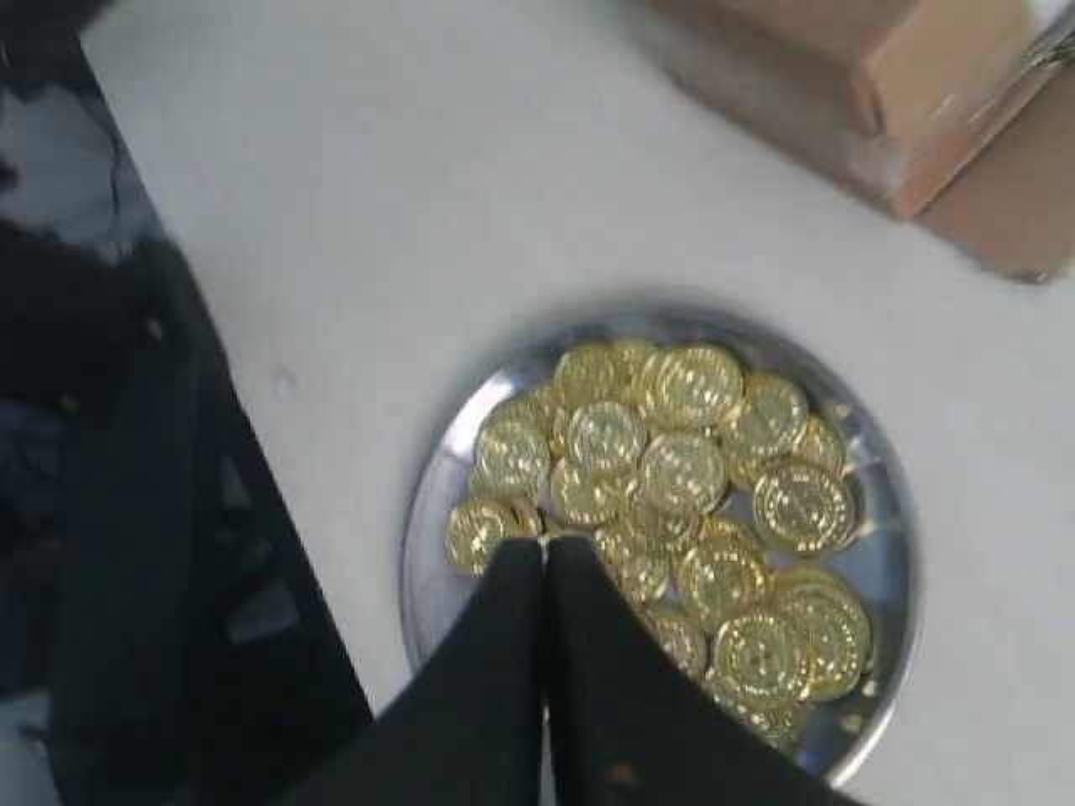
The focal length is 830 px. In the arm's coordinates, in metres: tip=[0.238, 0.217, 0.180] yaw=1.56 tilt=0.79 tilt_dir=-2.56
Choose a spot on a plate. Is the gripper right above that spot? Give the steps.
Plate: at (430, 554)
Spot straight below the gripper: (805, 608)
Offset right in the image ≈ -0.155 m
Offset up in the image ≈ 0.020 m
Image right, in the arm's axes = (cos(yaw), sin(yaw)) = (cos(1.56), sin(1.56)) = (0.011, 1.000)
Image up, in the arm's axes = (-sin(yaw), cos(yaw)) = (-1.000, 0.011)
Move = offset right × image right + offset up × image up = -0.155 × (0.011, 1.000) + 0.020 × (-1.000, 0.011) = (-0.022, -0.155) m
Goal = tip + move = (0.238, 0.217) + (-0.022, -0.155) = (0.216, 0.062) m
Length of the move = √((-0.022)² + (-0.155)²) = 0.157 m
Lined up (within 0.02 m)? 0.157 ≥ 0.02, so no
